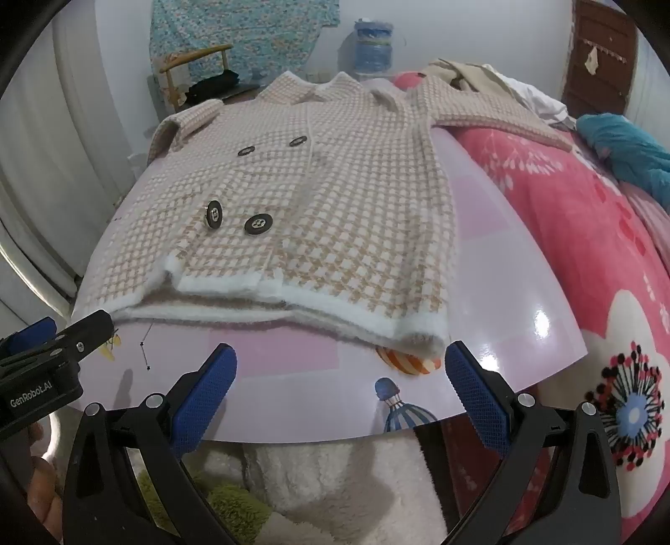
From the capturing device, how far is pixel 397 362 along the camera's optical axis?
150mm

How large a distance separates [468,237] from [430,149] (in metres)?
0.122

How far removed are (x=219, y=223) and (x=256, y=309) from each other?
3.85 inches

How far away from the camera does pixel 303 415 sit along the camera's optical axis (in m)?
0.132

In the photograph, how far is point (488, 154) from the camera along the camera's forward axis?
283mm

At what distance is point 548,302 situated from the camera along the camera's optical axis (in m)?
0.157

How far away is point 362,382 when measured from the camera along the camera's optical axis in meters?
0.144

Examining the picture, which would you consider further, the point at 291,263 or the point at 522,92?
the point at 522,92

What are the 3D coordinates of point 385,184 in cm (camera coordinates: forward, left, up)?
(24.6, -4.5, 9.2)

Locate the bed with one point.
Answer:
(586, 234)

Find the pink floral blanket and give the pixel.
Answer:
(565, 260)

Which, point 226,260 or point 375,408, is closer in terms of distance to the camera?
point 375,408

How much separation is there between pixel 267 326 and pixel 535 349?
0.190 metres

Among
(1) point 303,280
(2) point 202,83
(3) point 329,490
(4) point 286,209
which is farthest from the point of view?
(2) point 202,83

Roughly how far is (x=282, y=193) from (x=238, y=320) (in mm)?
133

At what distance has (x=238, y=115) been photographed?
1.389ft

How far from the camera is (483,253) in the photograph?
189 millimetres

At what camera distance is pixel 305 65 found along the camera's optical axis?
130.1cm

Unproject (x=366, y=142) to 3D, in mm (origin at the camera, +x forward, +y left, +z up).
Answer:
(298, -33, 170)
